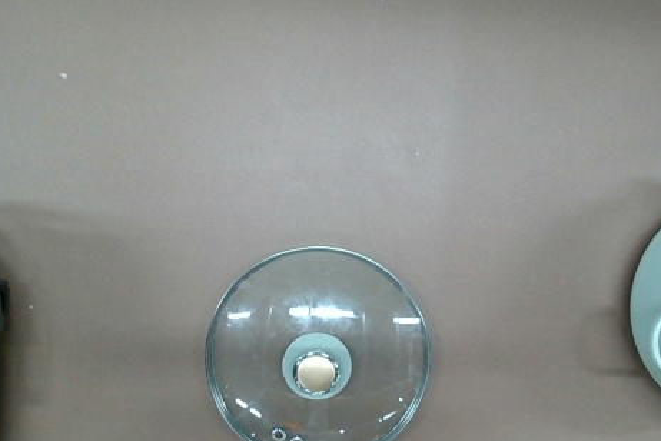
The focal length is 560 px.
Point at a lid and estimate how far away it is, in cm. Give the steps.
Pixel: (318, 415)
Edges: (206, 357), (429, 357)
Apparent span = 429 − 206 = 223 px
Real span ≈ 23.9 cm
Distance from the camera = focal length × real span / apparent span = 560 × 23.9 / 223 = 60.0 cm
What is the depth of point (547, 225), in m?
0.587
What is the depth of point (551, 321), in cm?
59.6
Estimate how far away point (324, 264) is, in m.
0.589
